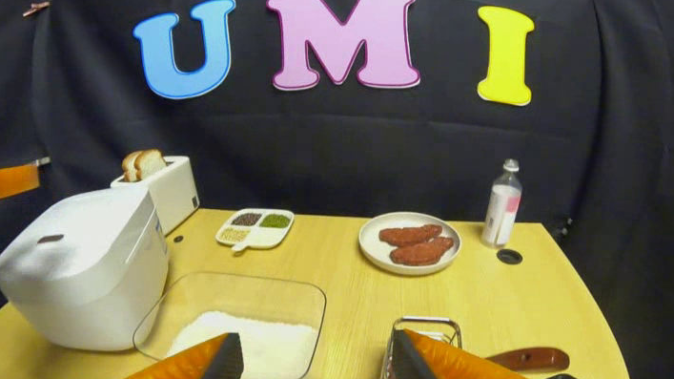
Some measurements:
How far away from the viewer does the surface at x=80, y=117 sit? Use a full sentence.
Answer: Looking through the camera, the surface at x=80, y=117 is about 26.1 in away.
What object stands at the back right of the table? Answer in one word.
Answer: Bottle
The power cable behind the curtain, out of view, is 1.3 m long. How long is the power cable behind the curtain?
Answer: 1.3 m
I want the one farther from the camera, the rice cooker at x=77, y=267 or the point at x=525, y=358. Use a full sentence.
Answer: Measured from the camera, the farther of the rice cooker at x=77, y=267 and the point at x=525, y=358 is the point at x=525, y=358.
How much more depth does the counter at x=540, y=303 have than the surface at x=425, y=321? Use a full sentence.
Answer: The depth of the counter at x=540, y=303 exceeds that of the surface at x=425, y=321 by 3.5 in.
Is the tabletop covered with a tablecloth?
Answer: No, it's bare.
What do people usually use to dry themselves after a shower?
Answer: A towel
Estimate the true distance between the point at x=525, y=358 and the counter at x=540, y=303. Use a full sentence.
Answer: Taking depth into account, the point at x=525, y=358 and the counter at x=540, y=303 are 5.5 in apart.
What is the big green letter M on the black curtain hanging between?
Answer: The letter M is pink, not green, and it hangs between a blue U and a yellow I.
